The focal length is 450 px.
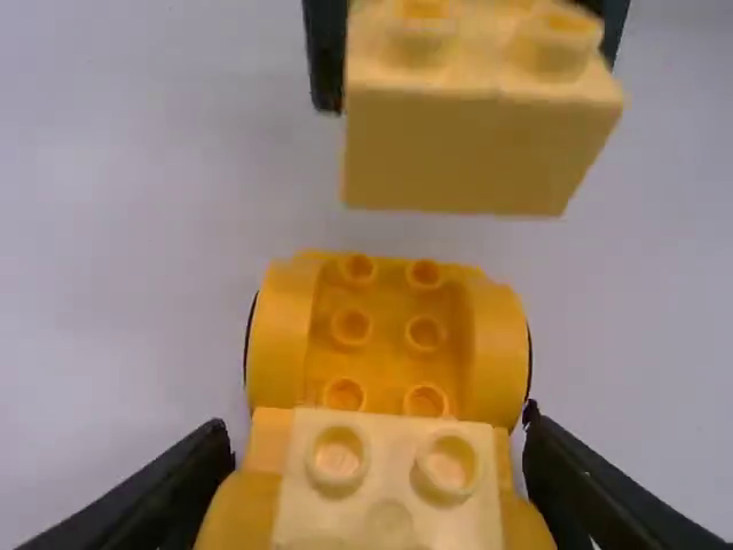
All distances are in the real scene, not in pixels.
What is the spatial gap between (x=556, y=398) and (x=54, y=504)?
0.392 ft

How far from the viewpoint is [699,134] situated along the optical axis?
20.3cm

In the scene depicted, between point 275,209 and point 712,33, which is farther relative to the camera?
point 712,33

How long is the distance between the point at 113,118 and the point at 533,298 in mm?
166

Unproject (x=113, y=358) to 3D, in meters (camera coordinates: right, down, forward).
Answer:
(-0.067, 0.020, 0.113)

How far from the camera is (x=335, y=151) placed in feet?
0.559

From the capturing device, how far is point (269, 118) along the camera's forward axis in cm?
17.8

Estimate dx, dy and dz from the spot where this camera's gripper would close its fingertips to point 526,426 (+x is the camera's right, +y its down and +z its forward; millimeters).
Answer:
(37, 2, 16)

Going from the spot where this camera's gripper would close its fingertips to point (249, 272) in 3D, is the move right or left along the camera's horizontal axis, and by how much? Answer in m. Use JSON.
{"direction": "left", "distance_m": 0.038}

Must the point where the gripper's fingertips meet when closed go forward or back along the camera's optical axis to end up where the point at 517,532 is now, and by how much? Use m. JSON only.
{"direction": "back", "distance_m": 0.026}

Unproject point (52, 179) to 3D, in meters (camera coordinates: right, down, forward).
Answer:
(-0.108, -0.033, 0.147)

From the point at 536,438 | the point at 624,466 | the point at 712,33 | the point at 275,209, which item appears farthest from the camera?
the point at 712,33

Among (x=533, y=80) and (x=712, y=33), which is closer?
(x=533, y=80)

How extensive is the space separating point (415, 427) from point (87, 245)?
0.117 m

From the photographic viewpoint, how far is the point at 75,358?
0.368 feet

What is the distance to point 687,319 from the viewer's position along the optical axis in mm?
139

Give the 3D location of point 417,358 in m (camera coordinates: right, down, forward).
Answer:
(0.009, 0.017, 0.097)

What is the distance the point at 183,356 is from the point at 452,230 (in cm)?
9.2

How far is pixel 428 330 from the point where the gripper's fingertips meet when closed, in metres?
0.026

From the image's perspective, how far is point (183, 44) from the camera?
20.5cm

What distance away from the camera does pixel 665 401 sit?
0.398 feet

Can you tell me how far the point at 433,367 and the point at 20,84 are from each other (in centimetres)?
19.8

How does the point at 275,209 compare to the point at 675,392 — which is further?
the point at 275,209

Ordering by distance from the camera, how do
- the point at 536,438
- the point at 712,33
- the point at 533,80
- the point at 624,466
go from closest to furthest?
1. the point at 533,80
2. the point at 536,438
3. the point at 624,466
4. the point at 712,33

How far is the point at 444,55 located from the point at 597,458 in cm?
6.6

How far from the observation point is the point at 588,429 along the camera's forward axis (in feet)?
0.376

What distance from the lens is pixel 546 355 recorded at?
0.126 meters
